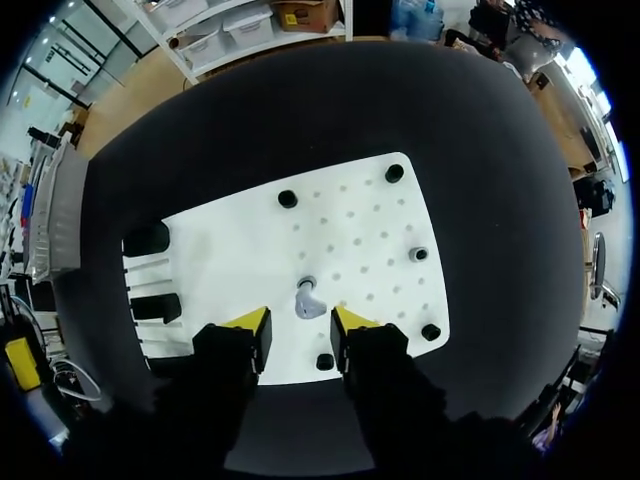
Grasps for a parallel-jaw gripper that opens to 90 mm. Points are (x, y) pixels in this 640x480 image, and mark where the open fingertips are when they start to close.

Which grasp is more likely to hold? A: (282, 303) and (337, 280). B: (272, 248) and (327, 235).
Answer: A

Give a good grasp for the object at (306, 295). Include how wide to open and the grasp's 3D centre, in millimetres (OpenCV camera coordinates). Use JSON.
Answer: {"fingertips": [[284, 298], [340, 286]], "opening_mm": 38, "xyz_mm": [3, 39, 135]}

